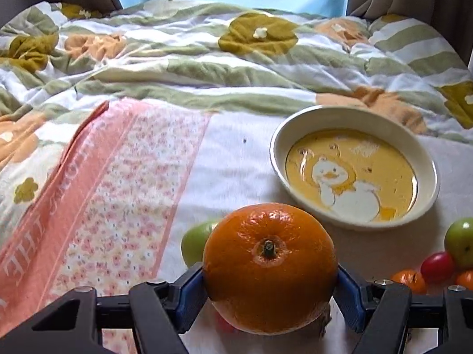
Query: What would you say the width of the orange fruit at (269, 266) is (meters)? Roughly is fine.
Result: approx. 0.05 meters
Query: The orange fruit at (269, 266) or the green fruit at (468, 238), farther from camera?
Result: the green fruit
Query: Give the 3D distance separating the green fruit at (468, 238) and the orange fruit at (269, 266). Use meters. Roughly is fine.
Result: approx. 0.26 meters
